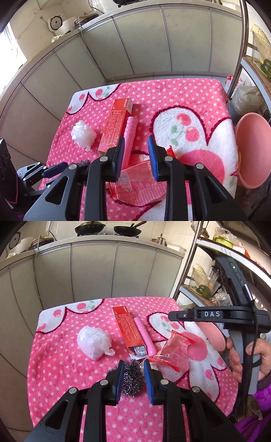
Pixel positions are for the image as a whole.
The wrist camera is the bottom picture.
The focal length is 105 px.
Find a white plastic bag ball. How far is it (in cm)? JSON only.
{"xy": [93, 343], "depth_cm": 16.4}
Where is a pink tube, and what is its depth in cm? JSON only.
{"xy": [144, 336], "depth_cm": 23.0}
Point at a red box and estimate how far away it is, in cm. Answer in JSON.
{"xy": [127, 328], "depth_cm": 23.1}
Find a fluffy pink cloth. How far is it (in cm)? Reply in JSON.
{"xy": [56, 374], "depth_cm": 14.8}
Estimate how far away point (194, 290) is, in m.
0.56
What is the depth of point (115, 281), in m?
0.91
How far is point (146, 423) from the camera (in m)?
0.13
